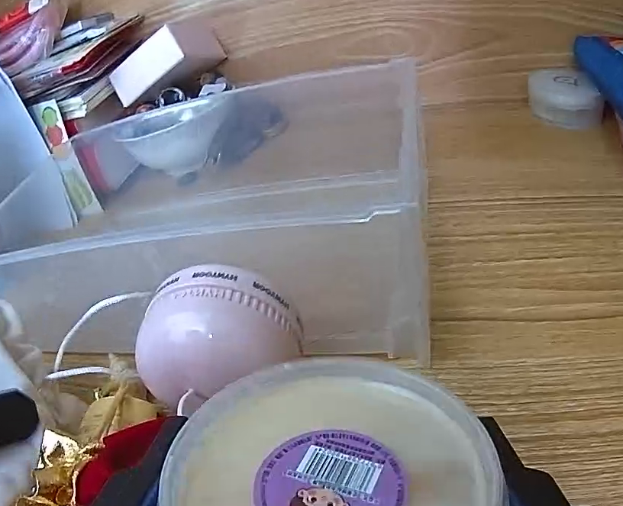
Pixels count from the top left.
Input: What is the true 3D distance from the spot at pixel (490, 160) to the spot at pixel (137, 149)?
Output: My estimate is 23.9 cm.
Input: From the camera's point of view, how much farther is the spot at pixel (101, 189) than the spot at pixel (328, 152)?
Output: The spot at pixel (101, 189) sits 4.8 cm further back.
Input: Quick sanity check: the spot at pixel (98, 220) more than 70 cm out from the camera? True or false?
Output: False.
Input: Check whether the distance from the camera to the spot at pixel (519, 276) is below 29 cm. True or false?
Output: True.
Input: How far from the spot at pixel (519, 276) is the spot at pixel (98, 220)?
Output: Close to 29.7 cm.
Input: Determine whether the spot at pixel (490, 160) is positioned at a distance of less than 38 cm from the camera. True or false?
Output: True.
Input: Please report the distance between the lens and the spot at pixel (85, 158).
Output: Maybe 32.4 cm.
